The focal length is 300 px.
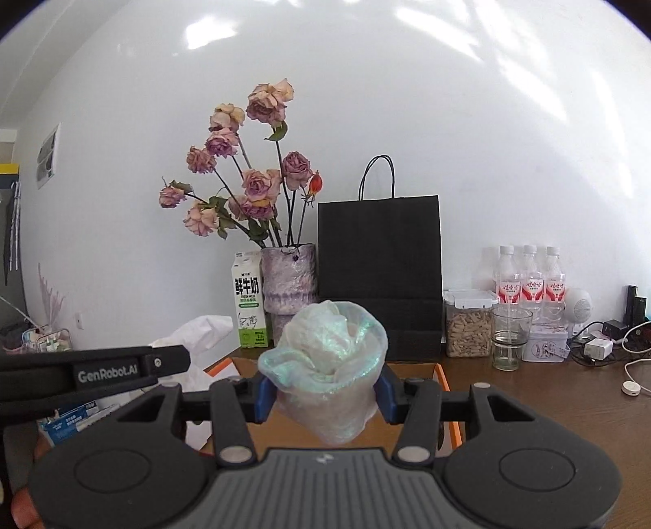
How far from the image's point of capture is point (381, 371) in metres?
0.112

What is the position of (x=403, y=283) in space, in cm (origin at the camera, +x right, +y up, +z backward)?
(15.2, 2.0, -58.5)

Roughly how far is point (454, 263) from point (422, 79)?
1.531 ft

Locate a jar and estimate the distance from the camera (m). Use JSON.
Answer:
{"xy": [468, 326], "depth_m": 0.560}

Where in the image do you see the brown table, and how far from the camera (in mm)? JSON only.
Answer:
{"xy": [570, 407], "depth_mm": 327}

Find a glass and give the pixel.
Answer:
[509, 338]

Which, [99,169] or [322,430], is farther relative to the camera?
[99,169]

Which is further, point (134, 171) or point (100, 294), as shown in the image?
point (100, 294)

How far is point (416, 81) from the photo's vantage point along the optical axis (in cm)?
58.3

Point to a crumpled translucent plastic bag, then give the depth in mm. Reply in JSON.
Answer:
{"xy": [326, 358], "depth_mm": 110}

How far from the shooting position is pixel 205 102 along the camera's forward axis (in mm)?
755

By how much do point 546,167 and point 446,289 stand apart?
1.318 feet

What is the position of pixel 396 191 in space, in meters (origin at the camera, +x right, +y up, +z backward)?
(0.162, 0.235, -0.658)

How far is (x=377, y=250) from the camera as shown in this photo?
0.598 meters

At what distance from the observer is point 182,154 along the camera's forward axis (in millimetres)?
813

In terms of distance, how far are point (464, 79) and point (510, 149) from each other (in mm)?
210

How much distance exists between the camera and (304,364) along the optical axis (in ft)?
0.364

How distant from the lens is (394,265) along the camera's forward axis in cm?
58.9

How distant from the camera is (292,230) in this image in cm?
68.6

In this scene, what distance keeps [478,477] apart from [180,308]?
1016 mm

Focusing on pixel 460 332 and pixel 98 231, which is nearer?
pixel 460 332
